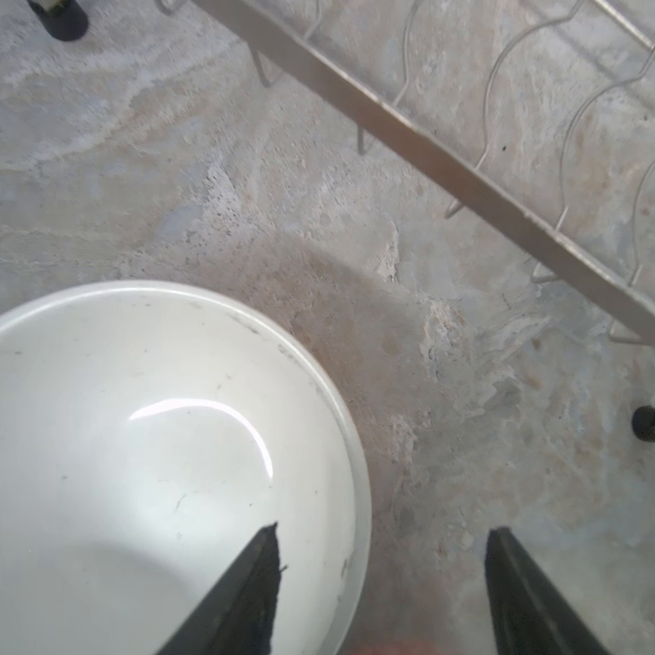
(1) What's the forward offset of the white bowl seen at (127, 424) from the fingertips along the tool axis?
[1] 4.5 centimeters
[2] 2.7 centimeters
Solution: 1
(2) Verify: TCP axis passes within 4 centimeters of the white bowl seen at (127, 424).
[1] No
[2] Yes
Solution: 1
